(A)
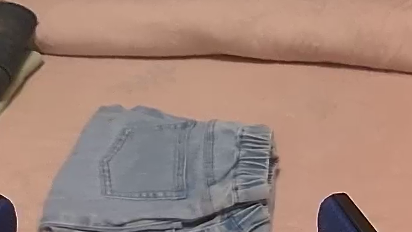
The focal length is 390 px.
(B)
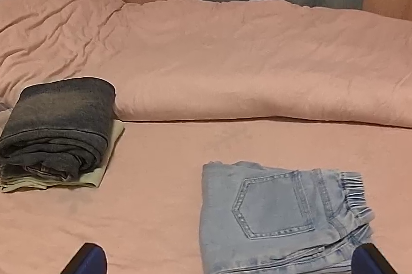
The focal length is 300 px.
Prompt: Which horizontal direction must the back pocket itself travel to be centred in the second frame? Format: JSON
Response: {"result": "left"}

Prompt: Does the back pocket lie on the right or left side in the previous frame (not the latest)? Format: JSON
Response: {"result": "left"}

